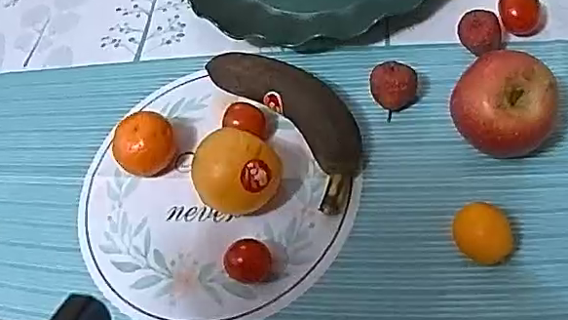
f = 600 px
1. Which way should the red apple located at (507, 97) slide to reach the nearer side edge of the photo, left or right?
right
2. Facing the lens head-on, would the red apple be off to your left or right?
left
